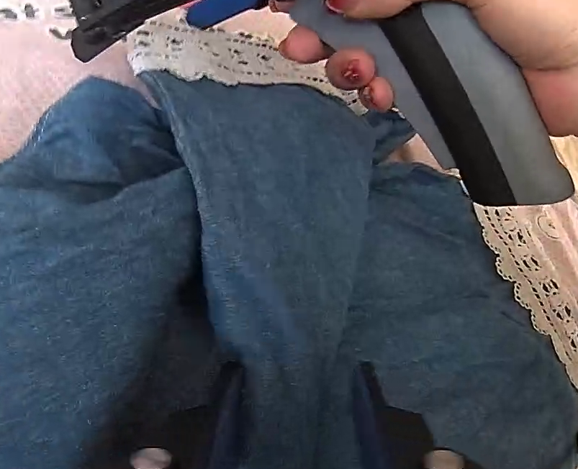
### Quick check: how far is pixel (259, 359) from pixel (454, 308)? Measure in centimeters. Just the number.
10.6

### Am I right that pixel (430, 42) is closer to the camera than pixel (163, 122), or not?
Yes

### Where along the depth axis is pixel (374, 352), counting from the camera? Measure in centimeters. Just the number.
16.6

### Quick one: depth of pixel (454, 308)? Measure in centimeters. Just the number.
19.3

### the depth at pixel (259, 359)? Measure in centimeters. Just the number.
13.1

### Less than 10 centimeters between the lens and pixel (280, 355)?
No

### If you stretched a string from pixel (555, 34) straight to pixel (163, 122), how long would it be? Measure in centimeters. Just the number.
14.9

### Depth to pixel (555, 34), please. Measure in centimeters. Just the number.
10.9

